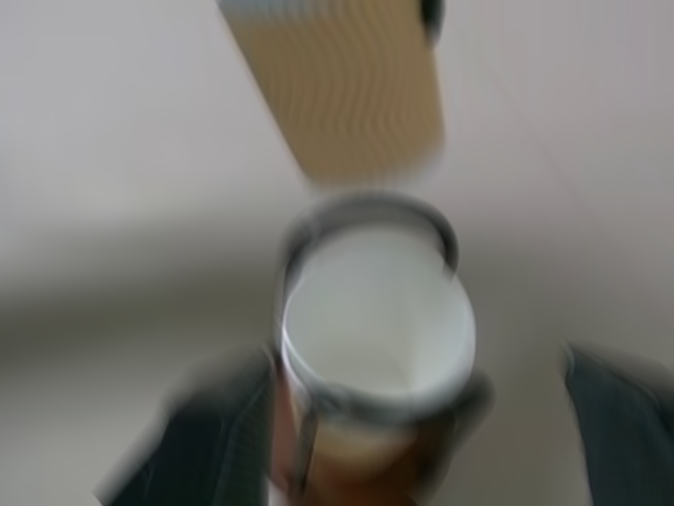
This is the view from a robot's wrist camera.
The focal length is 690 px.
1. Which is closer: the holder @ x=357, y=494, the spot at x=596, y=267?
the holder @ x=357, y=494
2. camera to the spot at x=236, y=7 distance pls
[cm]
19.6 cm
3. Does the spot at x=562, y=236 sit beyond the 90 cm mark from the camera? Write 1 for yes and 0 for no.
0
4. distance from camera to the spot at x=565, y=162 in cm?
44.1 cm
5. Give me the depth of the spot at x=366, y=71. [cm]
20.7 cm
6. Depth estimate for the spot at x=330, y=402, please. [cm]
23.1 cm
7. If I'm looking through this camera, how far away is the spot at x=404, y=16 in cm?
20.8 cm
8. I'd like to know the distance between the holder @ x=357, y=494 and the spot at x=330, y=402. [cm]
9.7 cm
